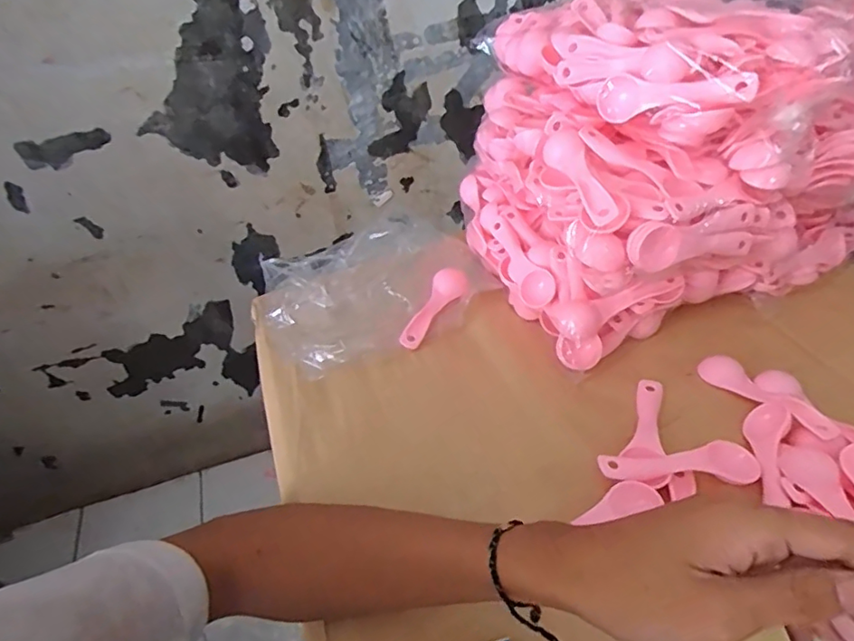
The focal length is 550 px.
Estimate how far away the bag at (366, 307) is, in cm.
58.3
